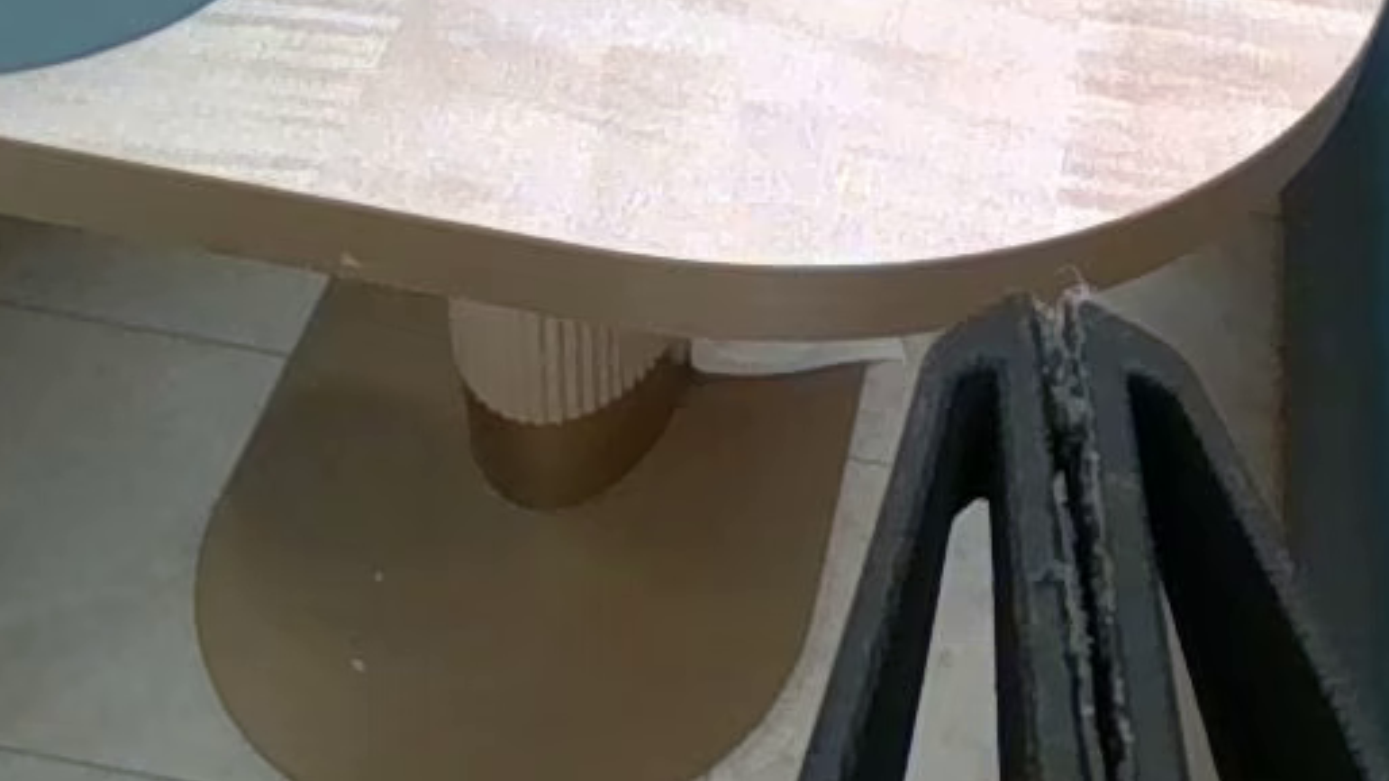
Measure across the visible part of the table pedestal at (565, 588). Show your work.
True span ≈ 39.4 cm
Edges: (208, 528), (802, 629)
Apparent span = √((802 - 208)² + (629 - 528)²) = 603 px
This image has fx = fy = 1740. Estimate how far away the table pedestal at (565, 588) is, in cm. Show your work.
Distance from the camera = focal length × true span / apparent span = 1740 × 39.4 / 603 = 113.7 cm
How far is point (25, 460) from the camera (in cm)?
115.3
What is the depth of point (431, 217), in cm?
30.0
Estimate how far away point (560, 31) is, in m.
0.335
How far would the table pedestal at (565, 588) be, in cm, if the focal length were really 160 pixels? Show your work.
Distance from the camera = focal length × true span / apparent span = 160 × 39.4 / 603 = 10.5 cm
